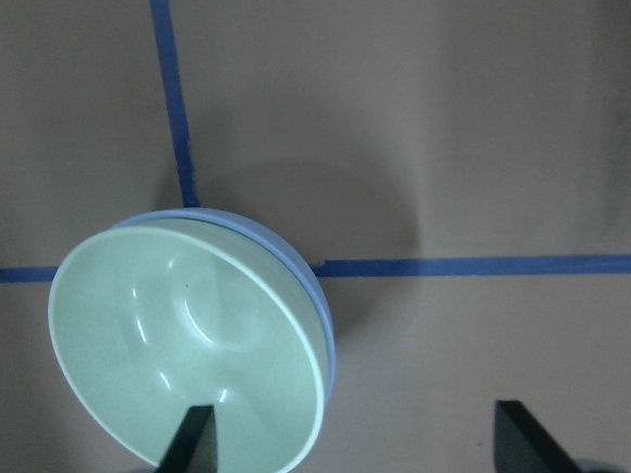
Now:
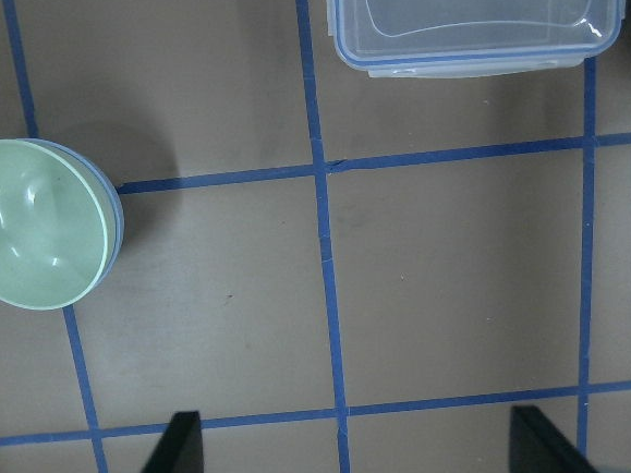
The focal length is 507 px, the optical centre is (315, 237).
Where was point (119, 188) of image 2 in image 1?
[318, 268]
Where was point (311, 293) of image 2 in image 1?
[626, 460]
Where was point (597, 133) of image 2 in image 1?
out of view
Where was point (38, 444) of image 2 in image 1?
out of view
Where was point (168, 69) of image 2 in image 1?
[425, 70]
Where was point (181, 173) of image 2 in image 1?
[425, 252]
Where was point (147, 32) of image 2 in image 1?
[394, 0]
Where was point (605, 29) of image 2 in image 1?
out of view
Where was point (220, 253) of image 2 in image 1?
[475, 382]
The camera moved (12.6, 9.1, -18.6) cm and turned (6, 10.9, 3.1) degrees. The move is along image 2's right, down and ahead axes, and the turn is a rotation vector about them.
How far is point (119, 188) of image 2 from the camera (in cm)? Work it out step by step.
In image 1: (318, 268)
Lens distortion: small
Without the rotation = (318, 268) rotated by (-6, -10.9, -3.1) degrees = (223, 325)
Disparity in y = 325 - 188 = 137 px
Pixels from centre = 325 - 237 = 88 px
Depth = (focal length × move down - pixels from centre × move ahead) / disparity = (507 × 9.1 - 88 × (-18.6)) / 137 = (4613.7 - (-1636.8)) / 137 = 6250.5 / 137 = 45.6 cm
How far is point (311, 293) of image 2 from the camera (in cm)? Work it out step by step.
In image 1: (626, 460)
Lens distortion: small
Without the rotation = (626, 460) rotated by (-6, -10.9, -3.1) degrees = (529, 487)
Disparity in x = 529 - 311 = 218 px
Pixels from centre = 529 - 315 = 214 px
Depth = (focal length × move right - pixels from centre × move ahead) / disparity = (507 × 12.6 - 214 × (-18.6)) / 218 = (6388.2 - (-3980.4)) / 218 = 10368.6 / 218 = 47.6 cm
